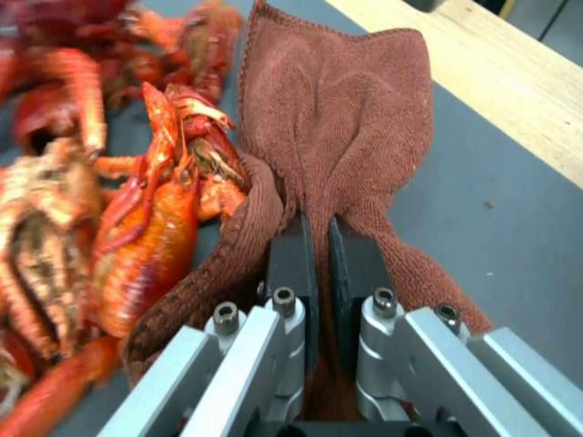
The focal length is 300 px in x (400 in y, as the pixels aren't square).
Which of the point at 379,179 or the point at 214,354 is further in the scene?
the point at 379,179

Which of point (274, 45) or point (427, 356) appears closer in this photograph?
point (427, 356)

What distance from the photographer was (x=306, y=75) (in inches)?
6.41

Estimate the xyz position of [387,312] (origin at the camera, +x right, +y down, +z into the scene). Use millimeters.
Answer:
(28, 20, 85)

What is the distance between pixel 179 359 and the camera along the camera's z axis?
7.1 centimetres

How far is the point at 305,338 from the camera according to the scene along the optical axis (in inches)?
3.64

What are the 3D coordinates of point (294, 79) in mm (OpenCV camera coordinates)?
(2, -57, 159)

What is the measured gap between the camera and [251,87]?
0.553 feet

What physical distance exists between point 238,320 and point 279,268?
2.0cm

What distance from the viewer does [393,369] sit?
8.2 cm

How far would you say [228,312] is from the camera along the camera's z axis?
88 mm

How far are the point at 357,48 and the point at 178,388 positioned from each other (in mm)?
169

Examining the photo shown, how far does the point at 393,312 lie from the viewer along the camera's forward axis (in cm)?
8.5

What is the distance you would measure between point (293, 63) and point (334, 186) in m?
0.065

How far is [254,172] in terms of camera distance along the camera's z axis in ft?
0.448

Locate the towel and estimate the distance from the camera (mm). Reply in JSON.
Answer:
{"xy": [340, 134], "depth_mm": 147}

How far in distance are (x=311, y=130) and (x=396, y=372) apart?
9.8cm

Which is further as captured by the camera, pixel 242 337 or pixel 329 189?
pixel 329 189
